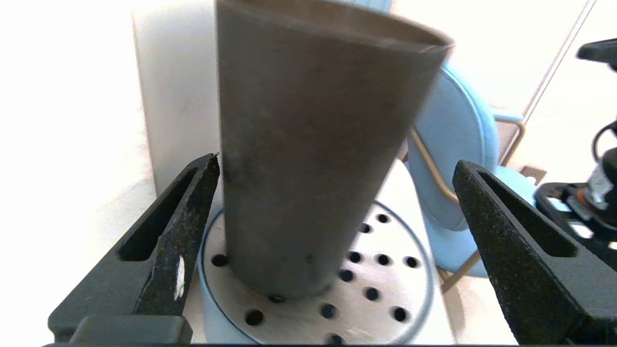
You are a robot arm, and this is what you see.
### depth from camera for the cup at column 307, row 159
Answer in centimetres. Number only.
11.1

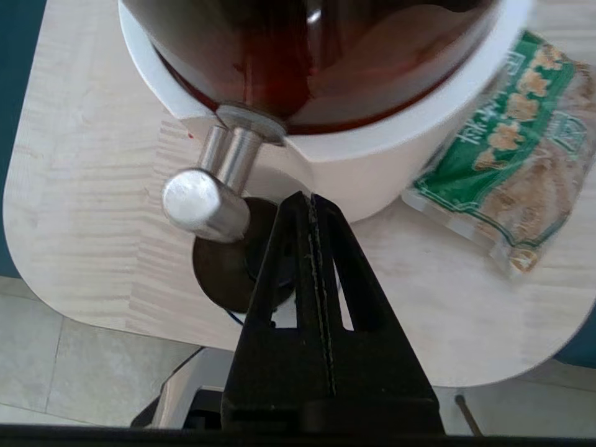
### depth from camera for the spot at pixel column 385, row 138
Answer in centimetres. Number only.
16.4

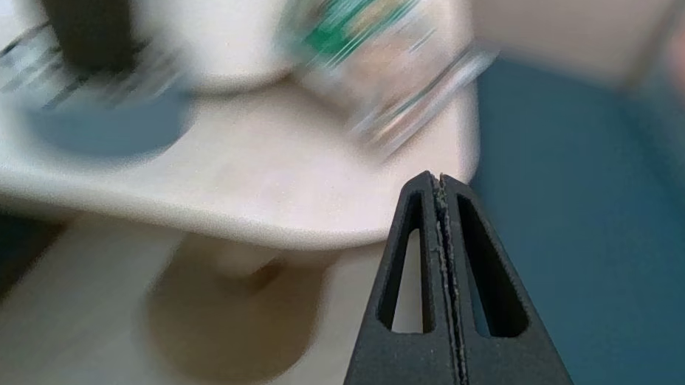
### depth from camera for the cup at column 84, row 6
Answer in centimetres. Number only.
32.1

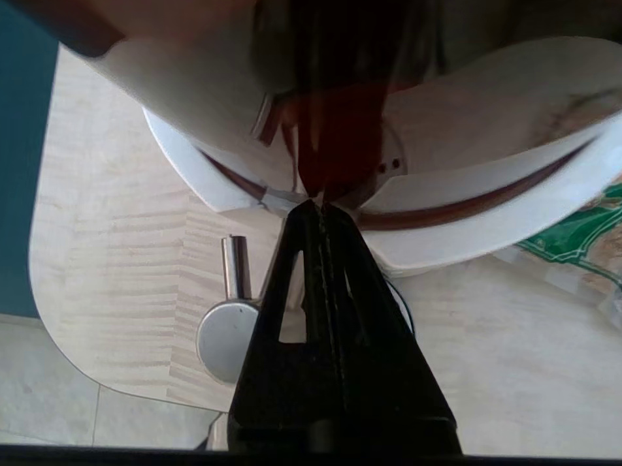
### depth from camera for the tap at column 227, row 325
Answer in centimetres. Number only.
14.7

